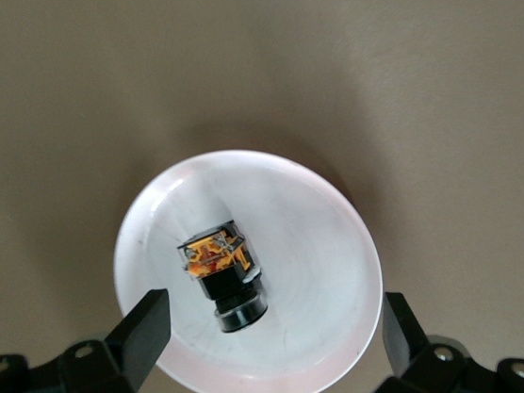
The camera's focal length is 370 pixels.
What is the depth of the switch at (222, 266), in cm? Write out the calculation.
Physical size: about 6.5 cm
Edge pixels: (202, 233), (255, 320)
Size in the image = sqrt((255 - 202)^2 + (320 - 233)^2) = 102 px
Distance = focal length * physical size / size in the image = 370 * 6.5 / 102 = 23.6 cm
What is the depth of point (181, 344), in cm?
26.7
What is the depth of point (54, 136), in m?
0.257
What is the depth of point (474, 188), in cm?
23.3
